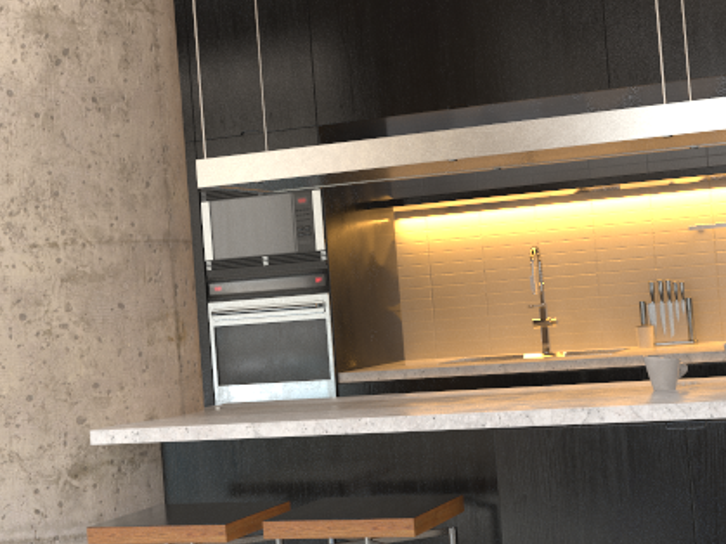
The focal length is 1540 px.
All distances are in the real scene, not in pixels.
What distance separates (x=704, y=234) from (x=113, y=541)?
14.3 ft

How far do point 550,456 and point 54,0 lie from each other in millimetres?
2197

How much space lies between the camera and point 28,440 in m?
4.95

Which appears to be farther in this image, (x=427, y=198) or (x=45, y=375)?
(x=427, y=198)

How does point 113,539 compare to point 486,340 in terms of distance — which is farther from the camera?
point 486,340

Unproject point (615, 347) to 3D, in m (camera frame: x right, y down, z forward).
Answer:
(1.32, 0.39, 8.06)

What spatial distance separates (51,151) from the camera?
500cm

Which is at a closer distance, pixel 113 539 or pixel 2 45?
pixel 113 539

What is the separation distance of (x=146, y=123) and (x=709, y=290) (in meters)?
3.71

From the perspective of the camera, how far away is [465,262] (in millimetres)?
8349

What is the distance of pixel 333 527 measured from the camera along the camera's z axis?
4242 millimetres

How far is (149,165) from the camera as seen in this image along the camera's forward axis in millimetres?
5214

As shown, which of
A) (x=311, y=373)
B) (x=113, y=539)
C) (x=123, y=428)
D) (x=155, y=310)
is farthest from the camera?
(x=311, y=373)

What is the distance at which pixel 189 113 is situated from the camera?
781 cm

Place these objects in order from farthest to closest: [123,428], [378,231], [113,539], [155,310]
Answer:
[378,231]
[155,310]
[123,428]
[113,539]

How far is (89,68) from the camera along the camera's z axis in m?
5.06

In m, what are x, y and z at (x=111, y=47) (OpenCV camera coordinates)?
(-0.84, -0.75, 5.12)

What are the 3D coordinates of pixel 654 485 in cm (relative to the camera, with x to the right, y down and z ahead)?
(80, 59, 423)

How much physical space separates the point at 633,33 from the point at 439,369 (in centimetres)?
181

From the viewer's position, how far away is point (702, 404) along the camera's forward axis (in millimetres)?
4182

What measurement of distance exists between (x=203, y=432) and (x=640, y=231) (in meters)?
3.88

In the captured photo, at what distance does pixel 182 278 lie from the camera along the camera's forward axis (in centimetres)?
535

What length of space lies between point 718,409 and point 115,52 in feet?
7.59
